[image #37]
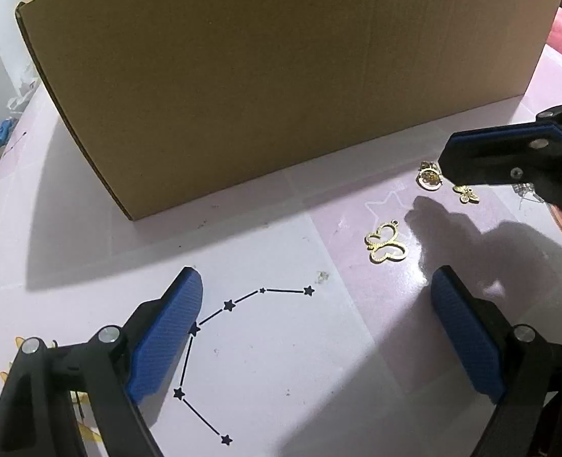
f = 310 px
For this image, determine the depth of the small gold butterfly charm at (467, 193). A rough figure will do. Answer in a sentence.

Its depth is about 140 millimeters.

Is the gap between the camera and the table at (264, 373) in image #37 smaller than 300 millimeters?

Yes

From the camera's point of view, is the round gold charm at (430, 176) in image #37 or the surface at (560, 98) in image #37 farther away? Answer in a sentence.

It would be the surface at (560, 98) in image #37.

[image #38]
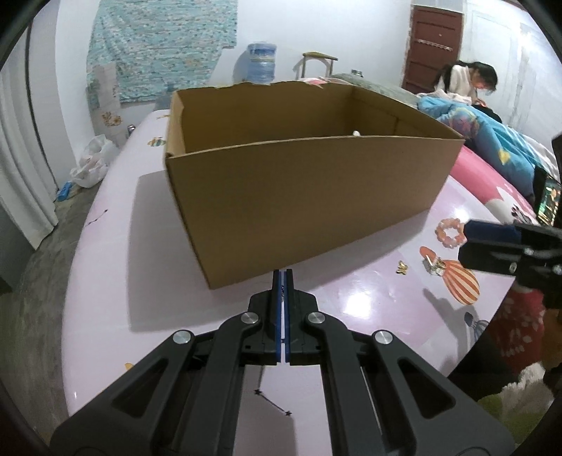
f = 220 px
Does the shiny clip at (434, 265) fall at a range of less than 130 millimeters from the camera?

No

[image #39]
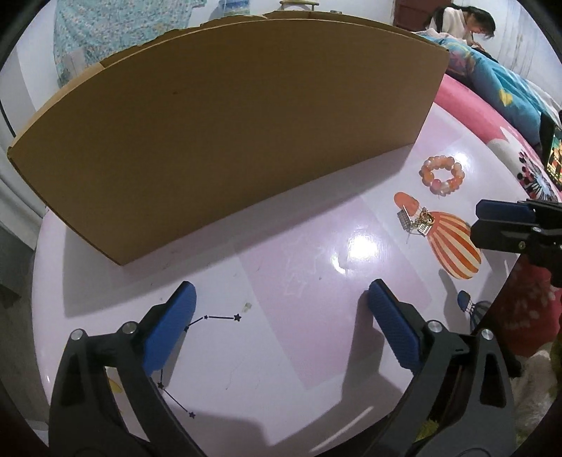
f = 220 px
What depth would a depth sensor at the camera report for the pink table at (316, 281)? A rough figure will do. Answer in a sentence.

It's roughly 120 millimeters from the lens.

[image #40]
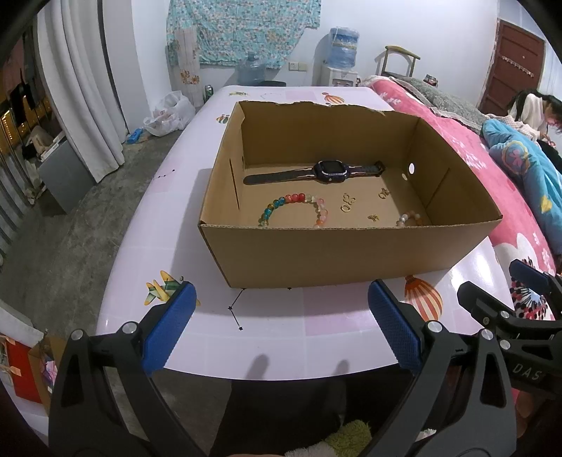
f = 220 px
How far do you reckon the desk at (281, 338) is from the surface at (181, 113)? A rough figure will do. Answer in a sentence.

I get 1720 millimeters.

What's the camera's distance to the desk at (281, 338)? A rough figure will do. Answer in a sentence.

I'd estimate 195 millimeters.

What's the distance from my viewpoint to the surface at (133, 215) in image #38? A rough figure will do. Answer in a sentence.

The depth is 209 millimeters.

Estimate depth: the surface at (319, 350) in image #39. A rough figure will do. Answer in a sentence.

It's about 100 millimeters away.

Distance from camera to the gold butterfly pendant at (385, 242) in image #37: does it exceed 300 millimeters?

No

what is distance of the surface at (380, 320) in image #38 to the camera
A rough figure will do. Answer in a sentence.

It's about 149 millimeters away.

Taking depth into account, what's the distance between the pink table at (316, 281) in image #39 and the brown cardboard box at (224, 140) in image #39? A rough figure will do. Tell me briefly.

Around 90 millimeters, point to point.

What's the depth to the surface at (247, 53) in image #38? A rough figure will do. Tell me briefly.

Estimated at 1486 millimeters.

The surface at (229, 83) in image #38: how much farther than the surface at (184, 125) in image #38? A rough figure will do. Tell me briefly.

Roughly 1394 millimeters farther from the camera.

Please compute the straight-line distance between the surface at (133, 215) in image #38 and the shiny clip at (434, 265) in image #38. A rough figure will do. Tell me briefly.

Around 341 millimeters.

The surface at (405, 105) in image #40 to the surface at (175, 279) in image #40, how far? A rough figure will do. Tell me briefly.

roughly 753 millimeters

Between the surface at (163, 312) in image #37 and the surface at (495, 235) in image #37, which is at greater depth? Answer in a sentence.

The surface at (495, 235) in image #37 lies farther out.

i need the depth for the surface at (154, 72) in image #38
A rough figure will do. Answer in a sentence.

It's about 1244 millimeters away.

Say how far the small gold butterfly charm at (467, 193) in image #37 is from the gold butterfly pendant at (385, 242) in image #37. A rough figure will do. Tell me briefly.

About 55 millimeters.

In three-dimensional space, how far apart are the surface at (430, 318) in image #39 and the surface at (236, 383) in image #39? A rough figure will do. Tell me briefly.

Just about 121 millimeters.

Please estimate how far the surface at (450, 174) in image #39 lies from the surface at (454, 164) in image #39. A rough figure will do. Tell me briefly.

Around 14 millimeters, point to point.

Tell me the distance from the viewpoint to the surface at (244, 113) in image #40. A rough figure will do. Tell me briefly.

276 millimeters, roughly.

